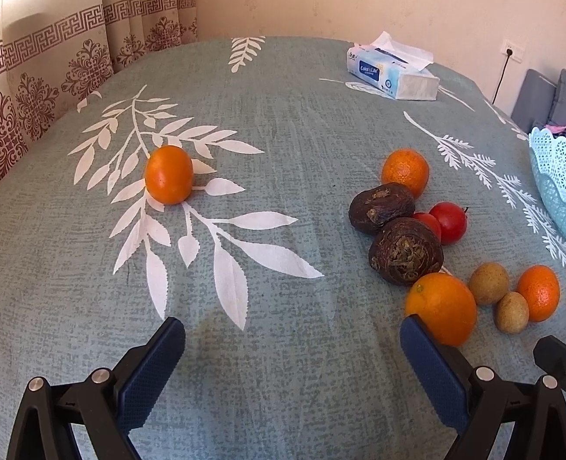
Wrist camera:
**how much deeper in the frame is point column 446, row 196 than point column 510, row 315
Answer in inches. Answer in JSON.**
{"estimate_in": 3.3}

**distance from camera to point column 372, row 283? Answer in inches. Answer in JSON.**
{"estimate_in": 5.6}

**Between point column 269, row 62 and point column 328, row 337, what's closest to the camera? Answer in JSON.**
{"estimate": "point column 328, row 337"}

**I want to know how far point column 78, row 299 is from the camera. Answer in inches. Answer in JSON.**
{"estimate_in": 4.9}

